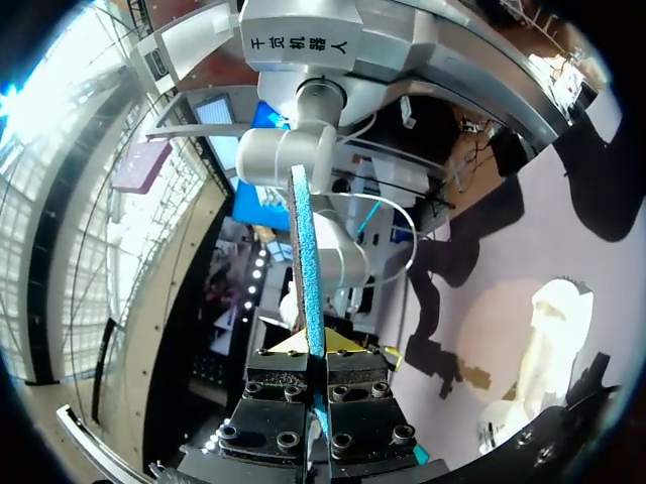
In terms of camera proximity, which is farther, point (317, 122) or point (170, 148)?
point (170, 148)

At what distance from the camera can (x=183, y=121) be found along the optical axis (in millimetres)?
2485

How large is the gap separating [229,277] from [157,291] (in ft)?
6.480

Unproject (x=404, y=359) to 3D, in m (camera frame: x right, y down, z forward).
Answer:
(0.283, 0.383, 0.616)

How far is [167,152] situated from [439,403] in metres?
2.599

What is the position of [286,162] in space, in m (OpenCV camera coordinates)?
(-0.061, -0.147, 0.350)

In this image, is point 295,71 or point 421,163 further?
point 421,163

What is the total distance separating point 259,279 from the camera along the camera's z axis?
5.288m

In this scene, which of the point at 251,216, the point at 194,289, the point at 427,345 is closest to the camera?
the point at 427,345

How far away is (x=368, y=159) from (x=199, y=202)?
468.5 cm

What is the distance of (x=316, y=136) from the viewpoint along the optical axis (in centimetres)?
35.5

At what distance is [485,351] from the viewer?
293 millimetres

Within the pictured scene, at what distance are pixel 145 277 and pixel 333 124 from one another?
534.3 centimetres

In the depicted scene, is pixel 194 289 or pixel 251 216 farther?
pixel 194 289

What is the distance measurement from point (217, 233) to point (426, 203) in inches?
203.07

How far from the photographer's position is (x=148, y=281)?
3.743 meters

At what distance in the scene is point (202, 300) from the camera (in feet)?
15.950

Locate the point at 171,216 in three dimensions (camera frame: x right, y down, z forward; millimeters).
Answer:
(-3683, -752, 4277)

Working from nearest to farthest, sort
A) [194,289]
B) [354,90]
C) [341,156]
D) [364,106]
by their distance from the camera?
[354,90] < [364,106] < [341,156] < [194,289]

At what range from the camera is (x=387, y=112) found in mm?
1669

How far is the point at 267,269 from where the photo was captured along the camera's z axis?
5376 mm

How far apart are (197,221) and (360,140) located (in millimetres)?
4926

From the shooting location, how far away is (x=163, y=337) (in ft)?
12.380
